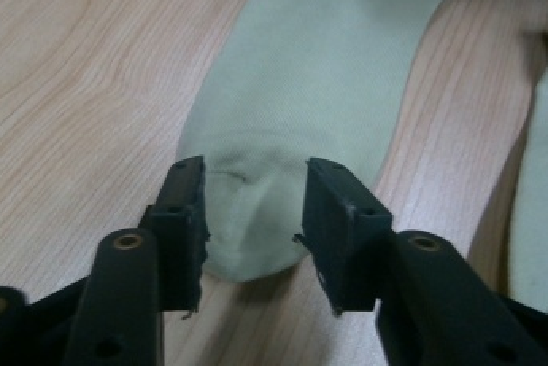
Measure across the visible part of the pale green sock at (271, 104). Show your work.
True size ≈ 7.6 cm
Edge pixels: (207, 79), (385, 150)
Size in pixels = sqrt((385 - 207)^2 + (150 - 79)^2) = 192 px
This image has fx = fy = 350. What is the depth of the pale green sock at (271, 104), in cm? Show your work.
Distance from the camera = focal length * true size / size in pixels = 350 * 7.6 / 192 = 13.9 cm
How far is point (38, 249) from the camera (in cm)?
12.0
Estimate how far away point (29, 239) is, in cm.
12.2
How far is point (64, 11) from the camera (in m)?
0.164
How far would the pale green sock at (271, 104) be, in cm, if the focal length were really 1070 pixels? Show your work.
Distance from the camera = focal length * true size / size in pixels = 1070 * 7.6 / 192 = 42.4 cm
